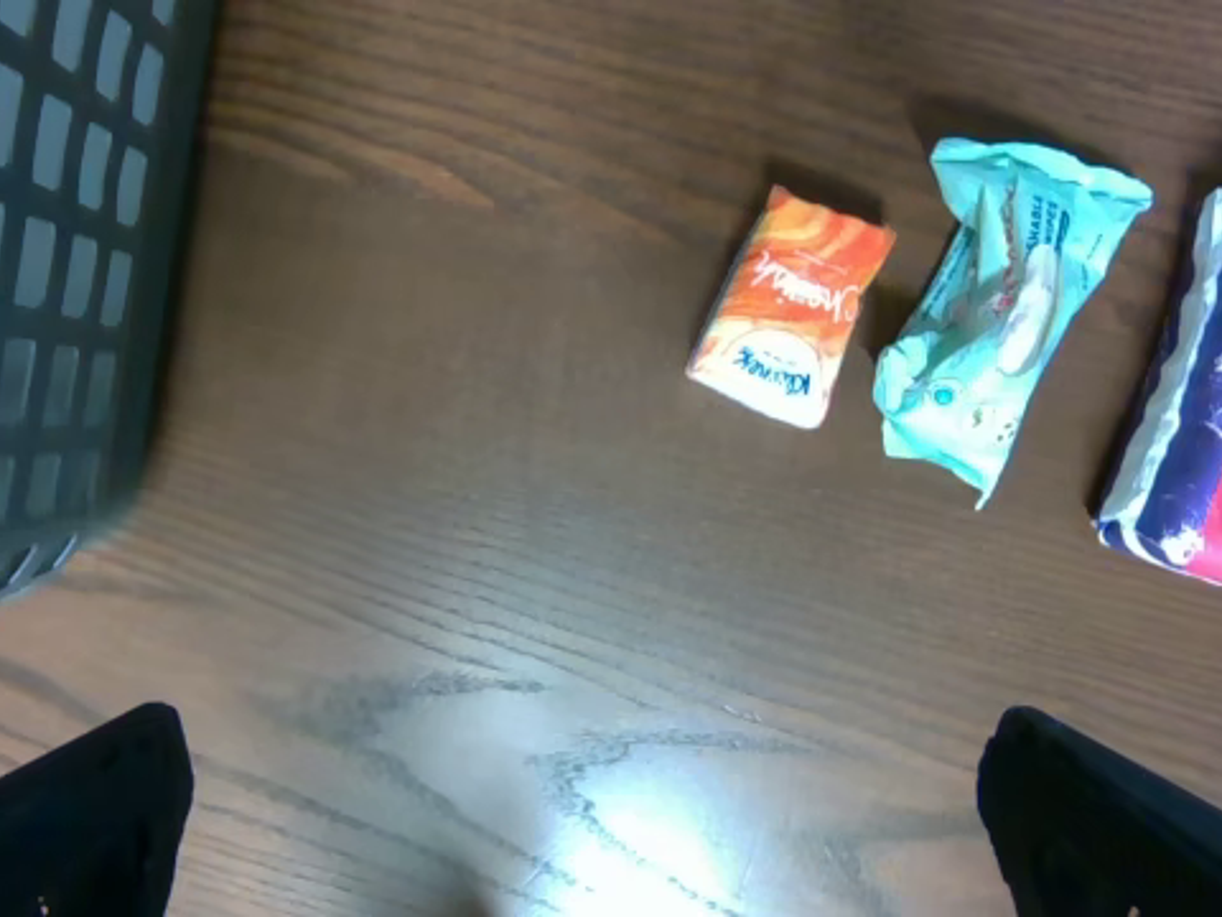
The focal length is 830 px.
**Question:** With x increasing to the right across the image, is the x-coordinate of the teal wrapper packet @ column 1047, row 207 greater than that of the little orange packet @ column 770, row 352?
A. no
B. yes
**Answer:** B

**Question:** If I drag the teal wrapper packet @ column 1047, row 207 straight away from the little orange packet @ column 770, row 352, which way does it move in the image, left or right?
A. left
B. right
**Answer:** B

